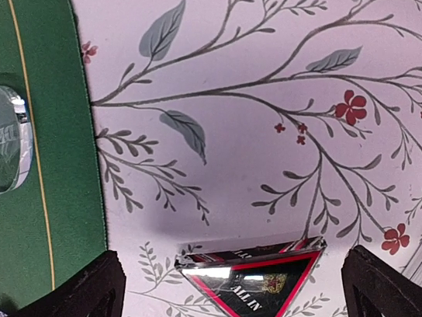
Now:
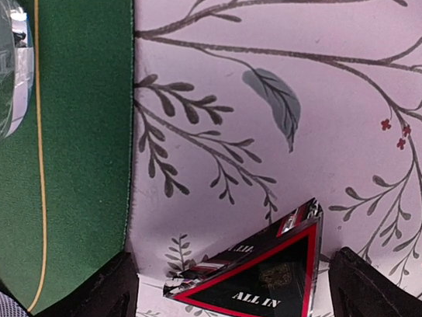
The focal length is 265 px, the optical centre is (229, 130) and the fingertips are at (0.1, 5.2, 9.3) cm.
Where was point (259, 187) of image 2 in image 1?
[190, 195]
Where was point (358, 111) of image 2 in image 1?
[250, 123]
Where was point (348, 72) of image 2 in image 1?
[234, 97]
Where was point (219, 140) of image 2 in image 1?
[154, 164]
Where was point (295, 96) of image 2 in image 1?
[198, 123]
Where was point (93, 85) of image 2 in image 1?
[70, 141]
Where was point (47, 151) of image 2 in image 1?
[47, 191]
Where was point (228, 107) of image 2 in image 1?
[155, 141]
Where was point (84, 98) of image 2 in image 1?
[66, 150]
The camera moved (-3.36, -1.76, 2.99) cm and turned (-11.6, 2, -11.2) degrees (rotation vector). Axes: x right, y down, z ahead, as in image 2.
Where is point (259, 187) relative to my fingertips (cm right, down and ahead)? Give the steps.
Match in image 1: (190, 195)
Lens distortion: small
Without the rotation = (190, 195) rotated by (11.6, -2, 11.2) degrees = (175, 131)
Parallax in x = 175 − 259 = -84 px
Pixels from centre = 175 − 229 = -54 px
Depth = (focal length × move right − pixels from centre × move ahead) / parallax = (265 × (-3.36) − (-54) × 2.99) / (-84) = (-890.4 − (-161.46)) / (-84) = -728.94 / (-84) = 8.7 cm
Right of the camera = (x − centre x) × depth / focal length = (259 − 229) × 8.7 / 265 = 1.0 cm
Down from the camera = (y − centre y) × depth / focal length = (187 − 130) × 8.7 / 265 = 1.9 cm
Offset = (right, down, depth) − fingertips = (1.0, 1.9, 8.7) − (0.1, 5.2, 9.3) = (0.9, -3.3, -0.6) cm
If I closed now, would that point be between the fingertips? no
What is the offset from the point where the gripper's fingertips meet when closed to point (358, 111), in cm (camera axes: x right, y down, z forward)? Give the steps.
Match in image 1: (250, 123)
Lens distortion: too large to triangulate
Depth ≈ 7.8 cm
Right of the camera ≈ 4.1 cm
Down from the camera ≈ -0.6 cm
Offset = (right, down, depth) − fingertips = (4.1, -0.6, 7.8) − (0.1, 5.2, 9.3) = (4.0, -5.8, -1.5) cm
If I closed now, would that point be between the fingertips? no
